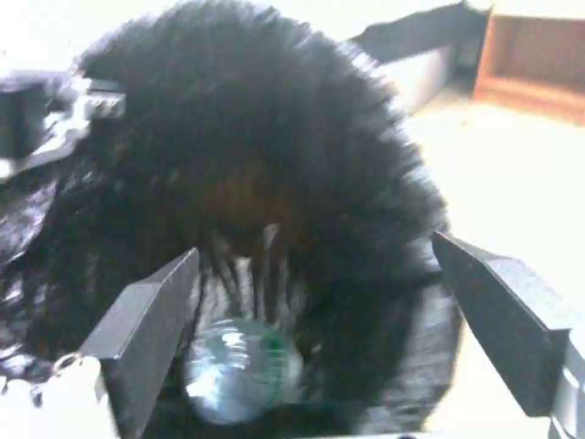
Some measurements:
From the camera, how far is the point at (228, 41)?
Estimated at 230 mm.
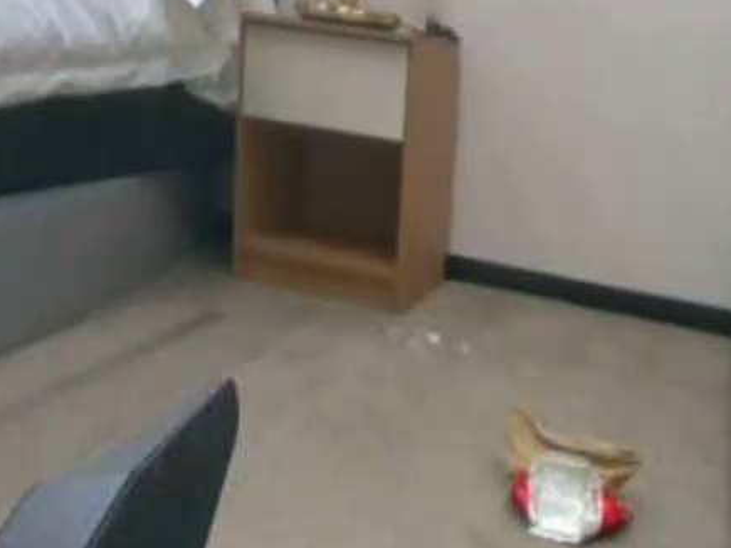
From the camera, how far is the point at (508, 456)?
Estimated at 1115 mm.
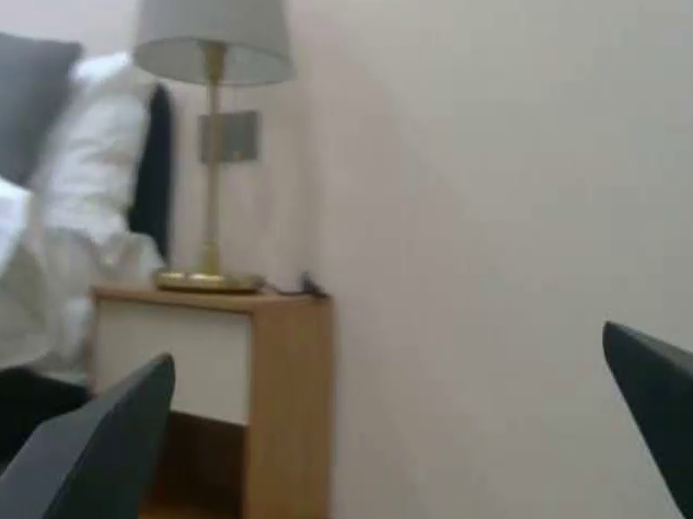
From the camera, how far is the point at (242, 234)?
Estimated at 1332 mm.
